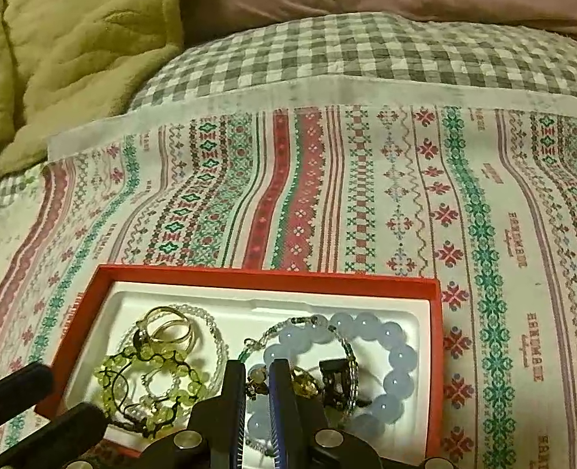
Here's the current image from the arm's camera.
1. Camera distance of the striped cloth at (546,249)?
Roughly 18.8cm.
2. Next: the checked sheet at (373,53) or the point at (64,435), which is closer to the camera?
The point at (64,435).
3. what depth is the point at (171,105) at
Roughly 33.7cm.
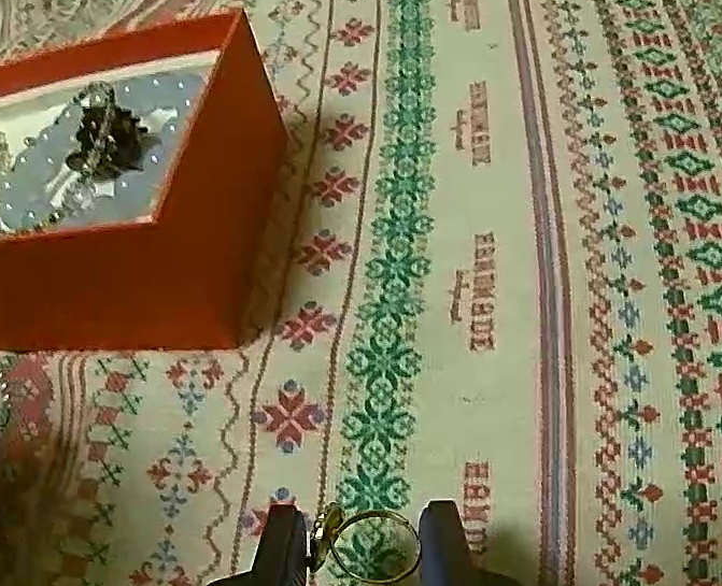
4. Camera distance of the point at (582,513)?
Roughly 14.1cm.
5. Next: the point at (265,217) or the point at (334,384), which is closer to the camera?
The point at (334,384).
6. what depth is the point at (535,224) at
Roughly 18.9cm.
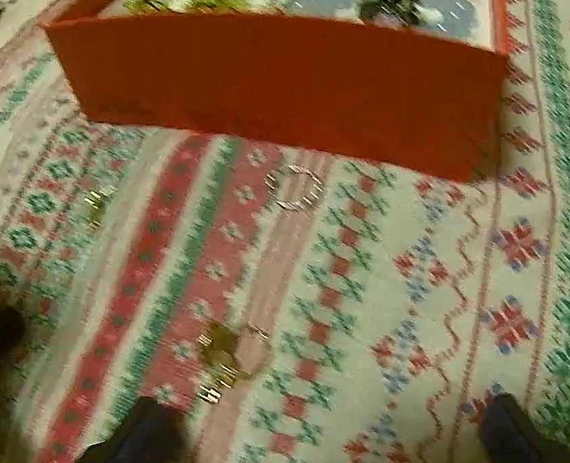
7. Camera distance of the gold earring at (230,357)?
Roughly 11.9cm.
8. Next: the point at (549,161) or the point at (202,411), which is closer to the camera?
The point at (202,411).
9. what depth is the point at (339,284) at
Roughly 12.8cm.
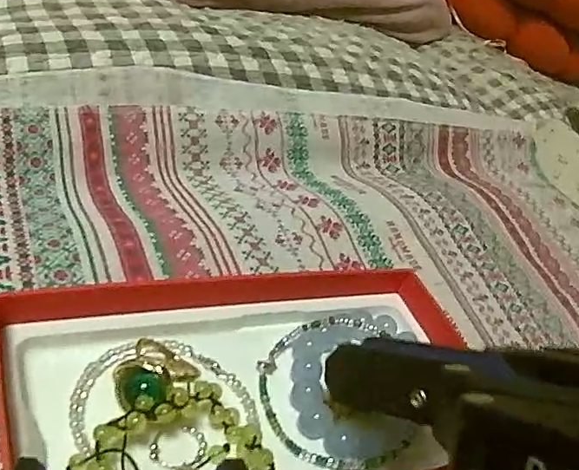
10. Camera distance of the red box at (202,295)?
Roughly 19.3cm.
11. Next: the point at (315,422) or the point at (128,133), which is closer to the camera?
The point at (315,422).
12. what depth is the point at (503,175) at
Roughly 51.3cm.
